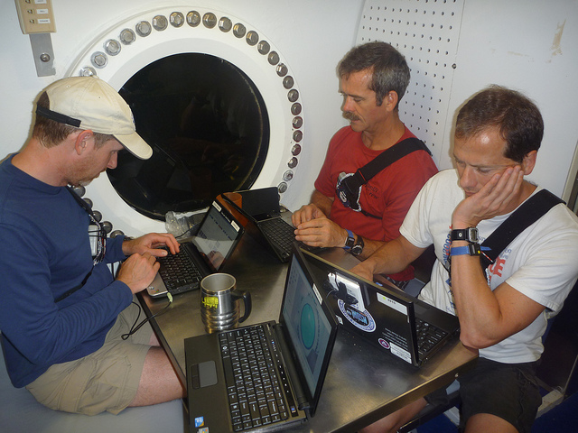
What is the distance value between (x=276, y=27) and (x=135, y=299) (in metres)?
1.53

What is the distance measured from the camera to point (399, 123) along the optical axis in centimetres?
216

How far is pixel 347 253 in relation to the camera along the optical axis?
6.39 ft

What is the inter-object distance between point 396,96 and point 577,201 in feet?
2.95

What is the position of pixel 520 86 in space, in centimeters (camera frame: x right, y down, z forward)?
(90, -51, 168)

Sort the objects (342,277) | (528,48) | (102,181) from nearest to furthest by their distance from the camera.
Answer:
(342,277)
(528,48)
(102,181)

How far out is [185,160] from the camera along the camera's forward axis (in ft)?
7.54

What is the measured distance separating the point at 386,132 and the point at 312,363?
1380 mm

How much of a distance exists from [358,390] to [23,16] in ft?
5.75

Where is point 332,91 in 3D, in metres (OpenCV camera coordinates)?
(0.26, -0.74, 2.57)

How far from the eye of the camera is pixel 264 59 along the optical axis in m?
2.21

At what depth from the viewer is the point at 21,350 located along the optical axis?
1.23 metres

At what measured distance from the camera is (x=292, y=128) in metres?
2.44

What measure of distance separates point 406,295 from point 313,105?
1379 millimetres

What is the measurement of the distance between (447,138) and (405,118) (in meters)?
0.32

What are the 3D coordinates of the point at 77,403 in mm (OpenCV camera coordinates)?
(-687, 608, 1405)

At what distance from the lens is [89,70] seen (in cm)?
178

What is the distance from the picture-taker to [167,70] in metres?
2.04

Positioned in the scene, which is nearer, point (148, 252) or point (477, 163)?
point (477, 163)

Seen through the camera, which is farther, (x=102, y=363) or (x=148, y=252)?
(x=148, y=252)

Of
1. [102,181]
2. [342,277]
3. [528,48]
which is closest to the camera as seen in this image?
[342,277]

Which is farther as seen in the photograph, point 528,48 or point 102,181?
point 102,181

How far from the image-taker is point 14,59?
5.52ft
